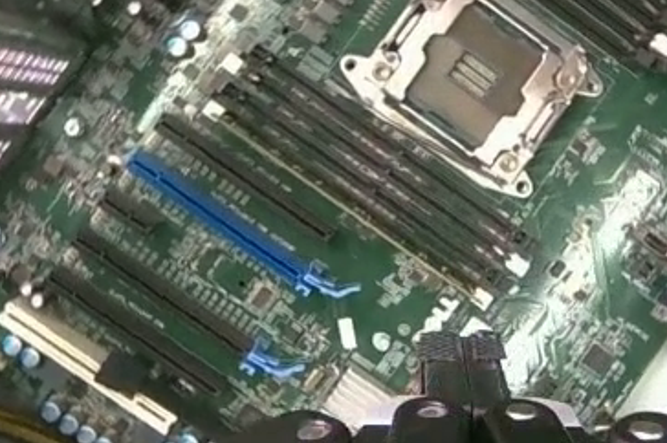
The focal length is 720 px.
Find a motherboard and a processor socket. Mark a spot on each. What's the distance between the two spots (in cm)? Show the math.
Motherboard: pixel (380, 108), depth ≈ 32.1 cm
Processor socket: pixel (470, 72), depth ≈ 32.4 cm
Offset in the image plane ≈ 4.3 cm
Depth offset = 32.4 − 32.1 = 0.3 cm
Total distance = √(offset in the image plane² + depth offset²) = √(4.3² + 0.3²) = 4.3 cm
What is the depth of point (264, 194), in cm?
31.0
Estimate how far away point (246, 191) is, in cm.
31.0
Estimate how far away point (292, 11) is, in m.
0.32
